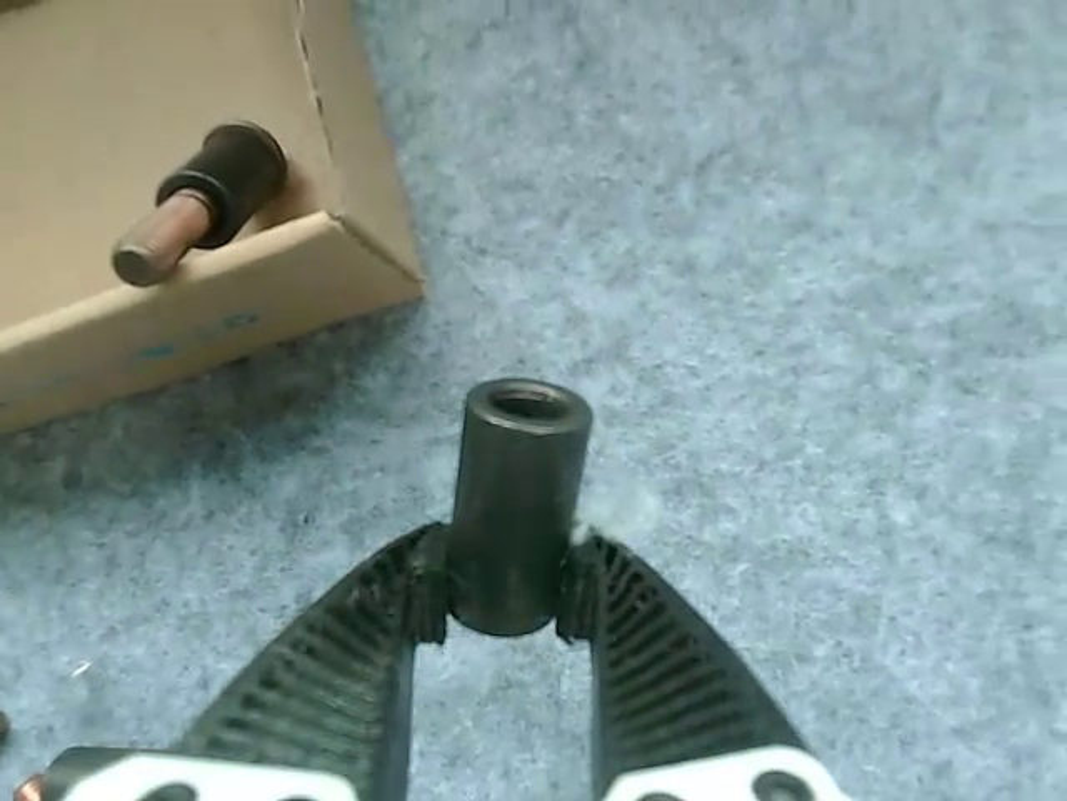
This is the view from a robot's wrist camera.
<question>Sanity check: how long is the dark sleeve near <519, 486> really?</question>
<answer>About 0.039 meters.</answer>
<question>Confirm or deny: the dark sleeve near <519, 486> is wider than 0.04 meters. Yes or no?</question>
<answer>No.</answer>
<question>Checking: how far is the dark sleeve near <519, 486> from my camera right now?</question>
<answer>About 0.104 meters.</answer>
